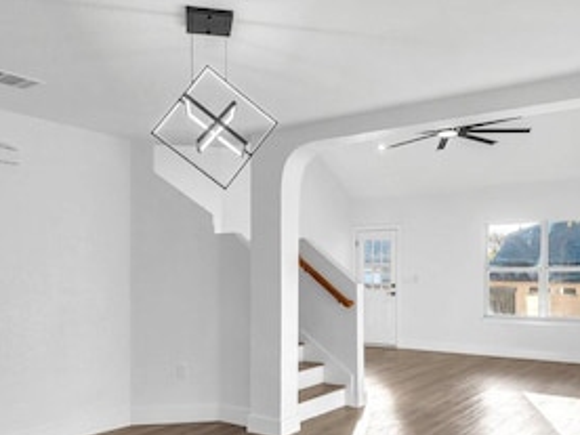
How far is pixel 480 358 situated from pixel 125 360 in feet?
17.1

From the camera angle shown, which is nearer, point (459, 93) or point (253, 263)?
point (459, 93)

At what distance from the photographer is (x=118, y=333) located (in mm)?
4985

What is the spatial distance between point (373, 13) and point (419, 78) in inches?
35.9

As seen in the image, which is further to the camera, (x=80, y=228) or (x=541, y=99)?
(x=80, y=228)

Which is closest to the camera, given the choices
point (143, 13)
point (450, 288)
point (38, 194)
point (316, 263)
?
point (143, 13)

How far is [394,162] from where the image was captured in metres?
8.69

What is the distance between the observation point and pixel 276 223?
183 inches

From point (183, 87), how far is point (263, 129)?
1.11 meters

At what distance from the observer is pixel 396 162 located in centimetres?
866

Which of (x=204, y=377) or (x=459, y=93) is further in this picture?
(x=204, y=377)

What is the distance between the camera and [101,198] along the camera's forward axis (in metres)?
4.98

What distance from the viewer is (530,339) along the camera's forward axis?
7.97 metres

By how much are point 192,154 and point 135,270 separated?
1451mm

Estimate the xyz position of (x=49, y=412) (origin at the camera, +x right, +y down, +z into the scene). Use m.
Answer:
(-1.81, 1.50, 4.45)

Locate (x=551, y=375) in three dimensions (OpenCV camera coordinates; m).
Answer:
(3.17, 1.91, 6.69)

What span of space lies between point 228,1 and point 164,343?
3.24 metres

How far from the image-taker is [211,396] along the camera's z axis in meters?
5.02

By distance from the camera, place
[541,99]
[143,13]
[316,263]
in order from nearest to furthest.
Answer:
[143,13]
[541,99]
[316,263]

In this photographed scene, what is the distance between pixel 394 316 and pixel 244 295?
5.01 metres

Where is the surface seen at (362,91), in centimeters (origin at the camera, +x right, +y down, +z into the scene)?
(47, -78, 377)

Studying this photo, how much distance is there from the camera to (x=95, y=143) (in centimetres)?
497

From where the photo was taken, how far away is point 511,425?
456 centimetres
